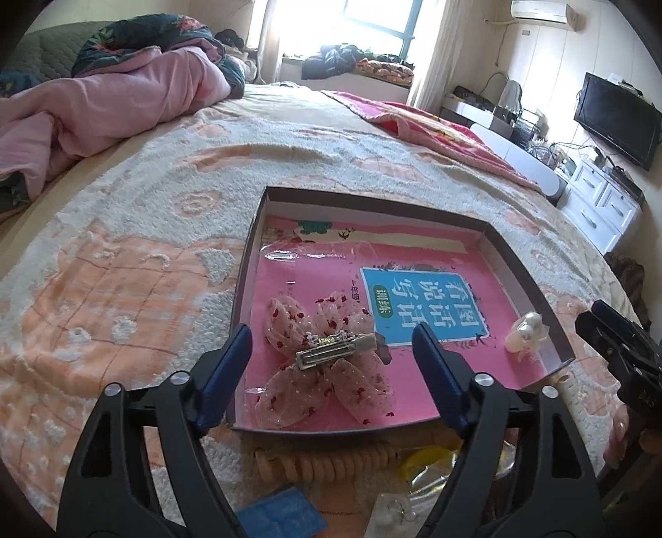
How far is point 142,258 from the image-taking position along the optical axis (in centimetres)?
20.1

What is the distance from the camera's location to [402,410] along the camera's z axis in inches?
5.66

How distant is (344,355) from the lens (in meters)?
0.142

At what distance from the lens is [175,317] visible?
6.54 inches

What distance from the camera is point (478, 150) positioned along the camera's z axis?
0.795m

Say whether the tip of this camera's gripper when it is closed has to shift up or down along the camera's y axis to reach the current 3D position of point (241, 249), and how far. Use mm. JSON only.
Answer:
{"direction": "up", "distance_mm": 49}

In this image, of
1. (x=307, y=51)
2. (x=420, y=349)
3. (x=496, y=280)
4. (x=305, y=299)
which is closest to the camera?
(x=420, y=349)

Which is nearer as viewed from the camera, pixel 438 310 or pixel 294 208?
pixel 438 310

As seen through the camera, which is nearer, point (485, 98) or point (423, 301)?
point (423, 301)

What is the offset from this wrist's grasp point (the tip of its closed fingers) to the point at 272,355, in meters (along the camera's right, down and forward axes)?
(-0.038, 0.026, 0.028)

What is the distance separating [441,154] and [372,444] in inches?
29.72

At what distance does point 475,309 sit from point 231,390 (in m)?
0.236

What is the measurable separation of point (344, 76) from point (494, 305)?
2.715 meters

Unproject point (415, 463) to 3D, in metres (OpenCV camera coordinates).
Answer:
(0.050, 0.116, 0.109)

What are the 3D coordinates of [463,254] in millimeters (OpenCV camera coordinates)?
(172, -12, 299)

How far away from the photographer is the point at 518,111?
1589 millimetres

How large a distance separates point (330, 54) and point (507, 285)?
276.2cm

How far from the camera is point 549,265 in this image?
13.57 inches

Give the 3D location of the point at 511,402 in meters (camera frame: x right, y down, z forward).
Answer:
(0.059, 0.045, 0.058)

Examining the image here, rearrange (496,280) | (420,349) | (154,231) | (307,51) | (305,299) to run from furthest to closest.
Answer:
(307,51)
(496,280)
(154,231)
(305,299)
(420,349)

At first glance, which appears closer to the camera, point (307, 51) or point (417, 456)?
point (417, 456)

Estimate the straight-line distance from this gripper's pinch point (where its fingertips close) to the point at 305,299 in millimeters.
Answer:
73

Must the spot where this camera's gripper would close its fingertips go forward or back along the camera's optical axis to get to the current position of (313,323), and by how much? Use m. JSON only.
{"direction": "forward", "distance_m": 0.023}

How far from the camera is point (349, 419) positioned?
0.131 metres

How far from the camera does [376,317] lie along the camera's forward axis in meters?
0.200

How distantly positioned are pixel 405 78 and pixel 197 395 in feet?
10.014

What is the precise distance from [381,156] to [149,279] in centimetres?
48.1
